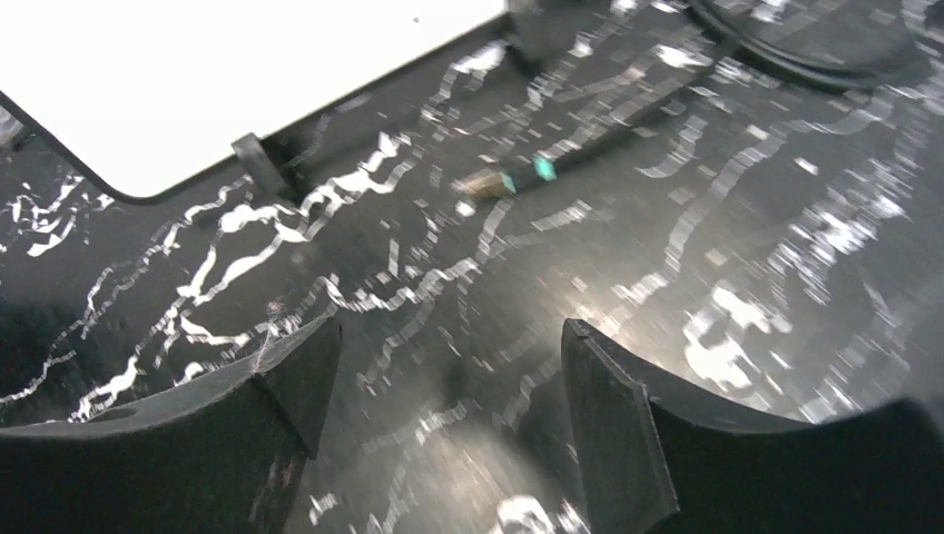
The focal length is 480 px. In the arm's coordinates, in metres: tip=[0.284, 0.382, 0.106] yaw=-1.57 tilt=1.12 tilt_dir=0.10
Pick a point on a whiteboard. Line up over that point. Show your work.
Whiteboard: at (148, 80)
Where the gripper would land: (489, 349)
Error right in the image ≈ -0.145 m
Error up in the image ≈ 0.120 m
Image right, in the arm's axes = (cos(yaw), sin(yaw)) = (cos(-1.57), sin(-1.57)) = (0.001, -1.000)
Image up, in the arm's axes = (-sin(yaw), cos(yaw)) = (1.000, 0.001)
Move = error right × image right + error up × image up = -0.145 × (0.001, -1.000) + 0.120 × (1.000, 0.001) = (0.120, 0.145) m
Target = tip + move = (0.284, 0.382) + (0.120, 0.145) = (0.404, 0.527) m
Length of the move = √(0.120² + 0.145²) = 0.188 m
Lined up to begin with (within 0.02 m)? 0.188 ≥ 0.02, so no
